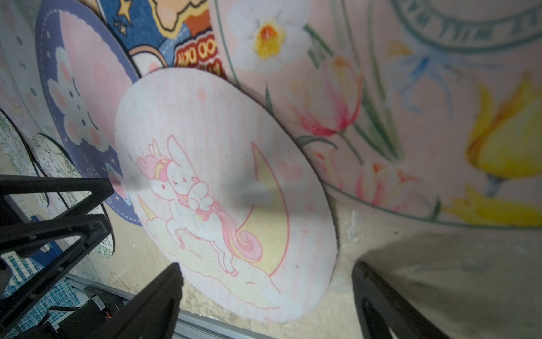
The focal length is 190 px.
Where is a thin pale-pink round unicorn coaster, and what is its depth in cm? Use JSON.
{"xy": [224, 189], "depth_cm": 12.0}
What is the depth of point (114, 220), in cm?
23.4
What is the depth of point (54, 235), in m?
0.133
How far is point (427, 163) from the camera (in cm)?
6.7
